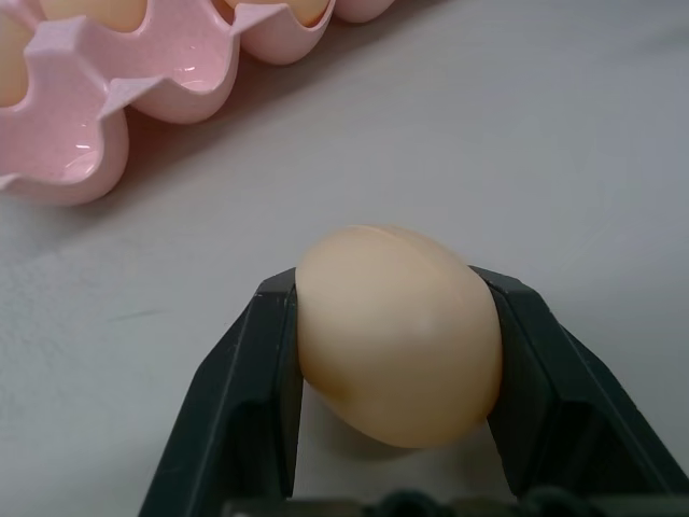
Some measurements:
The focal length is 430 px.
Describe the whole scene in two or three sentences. A dark gripper holds a tan egg between its two jaws above a pale grey surface. At the upper left is a glossy pink egg tray with more eggs in it and some empty cups.
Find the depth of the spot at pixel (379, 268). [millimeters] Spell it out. seventy-five millimetres
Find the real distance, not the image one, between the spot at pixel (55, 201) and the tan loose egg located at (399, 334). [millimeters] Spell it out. one hundred ten millimetres
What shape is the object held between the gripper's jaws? It is a rounded oval.
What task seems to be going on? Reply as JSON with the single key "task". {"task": "moving an egg to or from an egg tray with a gripper"}
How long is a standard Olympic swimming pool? 50 metres
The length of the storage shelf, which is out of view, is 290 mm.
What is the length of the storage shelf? The storage shelf is 290 mm long.
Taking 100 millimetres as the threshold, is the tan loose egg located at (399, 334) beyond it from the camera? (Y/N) N
